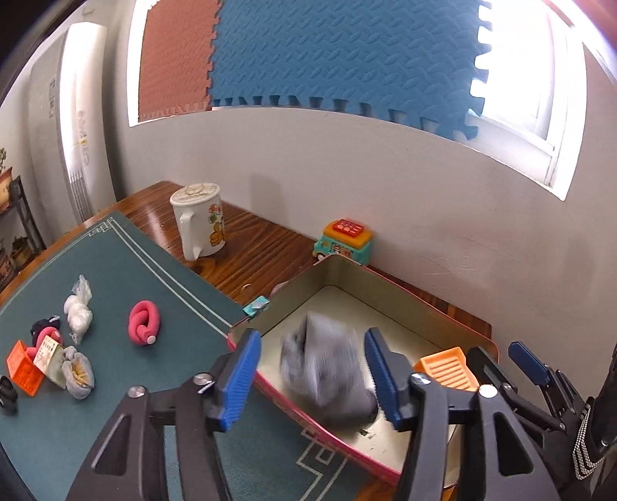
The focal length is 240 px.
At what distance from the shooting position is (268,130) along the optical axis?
356 mm

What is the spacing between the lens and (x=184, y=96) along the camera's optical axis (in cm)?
45.1

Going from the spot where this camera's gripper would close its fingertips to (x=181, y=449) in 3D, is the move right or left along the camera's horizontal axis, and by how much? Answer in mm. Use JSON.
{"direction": "left", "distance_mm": 34}

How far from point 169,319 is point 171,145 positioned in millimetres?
579

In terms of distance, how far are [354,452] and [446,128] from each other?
1.182 feet

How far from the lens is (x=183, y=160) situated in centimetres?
55.6

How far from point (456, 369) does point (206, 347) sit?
26.6 cm

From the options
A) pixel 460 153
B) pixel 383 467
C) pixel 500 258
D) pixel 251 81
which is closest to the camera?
pixel 383 467

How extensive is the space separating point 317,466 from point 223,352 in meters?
0.158

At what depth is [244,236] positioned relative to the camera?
421mm

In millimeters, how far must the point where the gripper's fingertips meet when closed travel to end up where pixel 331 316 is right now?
166

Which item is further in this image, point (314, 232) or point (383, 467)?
point (314, 232)

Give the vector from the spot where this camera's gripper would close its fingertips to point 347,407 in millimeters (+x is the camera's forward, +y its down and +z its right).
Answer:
(24, 68, 27)

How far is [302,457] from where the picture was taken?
0.164 metres

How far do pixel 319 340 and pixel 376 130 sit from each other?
0.262m

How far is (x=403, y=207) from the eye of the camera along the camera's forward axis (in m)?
0.299

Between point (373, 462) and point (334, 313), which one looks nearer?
point (373, 462)

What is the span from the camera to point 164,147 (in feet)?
1.930

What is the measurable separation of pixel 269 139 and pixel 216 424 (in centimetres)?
41.4

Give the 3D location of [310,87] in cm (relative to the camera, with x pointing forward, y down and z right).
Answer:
(30.4, -29.8, -0.2)

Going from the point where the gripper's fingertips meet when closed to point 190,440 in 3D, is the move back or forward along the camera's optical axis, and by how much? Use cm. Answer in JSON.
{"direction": "back", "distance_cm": 8.5}

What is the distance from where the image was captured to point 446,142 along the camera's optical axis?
218 mm

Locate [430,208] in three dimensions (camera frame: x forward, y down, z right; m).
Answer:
(0.276, -0.080, 0.156)

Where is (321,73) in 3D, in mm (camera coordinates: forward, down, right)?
(281, -310, 15)

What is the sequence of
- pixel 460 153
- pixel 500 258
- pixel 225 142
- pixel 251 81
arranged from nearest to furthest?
pixel 460 153
pixel 500 258
pixel 251 81
pixel 225 142

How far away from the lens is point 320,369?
16.0cm
